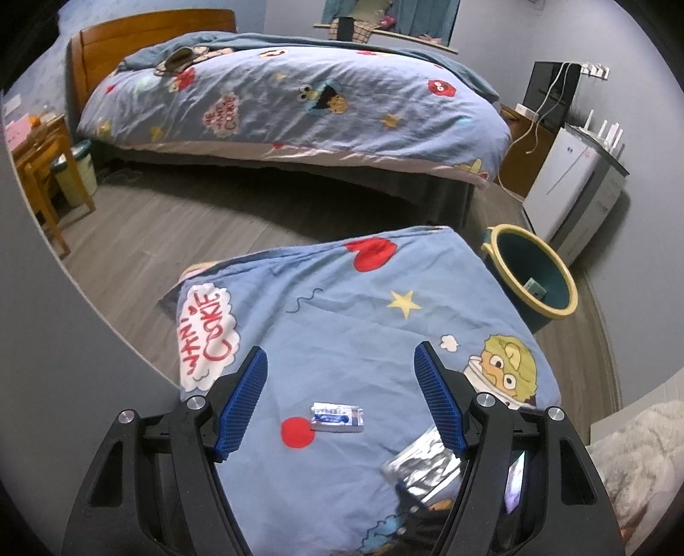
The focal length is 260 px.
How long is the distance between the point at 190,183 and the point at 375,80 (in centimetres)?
81.3

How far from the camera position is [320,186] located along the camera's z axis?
0.96 m

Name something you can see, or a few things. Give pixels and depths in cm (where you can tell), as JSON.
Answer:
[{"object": "bed", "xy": [295, 103], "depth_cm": 60.3}, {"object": "wooden table", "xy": [39, 171]}]

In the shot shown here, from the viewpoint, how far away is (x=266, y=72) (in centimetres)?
57.4

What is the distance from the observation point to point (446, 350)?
33.8 cm

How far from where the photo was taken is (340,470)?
0.22 meters

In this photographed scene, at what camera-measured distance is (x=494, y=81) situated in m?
1.81

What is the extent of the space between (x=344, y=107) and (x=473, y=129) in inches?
13.10

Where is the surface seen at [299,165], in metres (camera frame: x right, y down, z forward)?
(-0.128, -0.352, 0.732)

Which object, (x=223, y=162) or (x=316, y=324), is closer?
(x=316, y=324)

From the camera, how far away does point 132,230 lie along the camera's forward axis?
707 millimetres

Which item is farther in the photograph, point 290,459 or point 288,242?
point 288,242

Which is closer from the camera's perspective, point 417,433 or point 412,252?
point 417,433

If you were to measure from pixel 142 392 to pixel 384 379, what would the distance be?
0.27 metres

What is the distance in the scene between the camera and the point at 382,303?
375mm

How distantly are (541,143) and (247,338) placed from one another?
1.71 metres

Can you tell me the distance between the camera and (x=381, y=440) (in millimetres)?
252

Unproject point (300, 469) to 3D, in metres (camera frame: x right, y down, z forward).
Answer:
(-0.043, 0.193, 0.218)
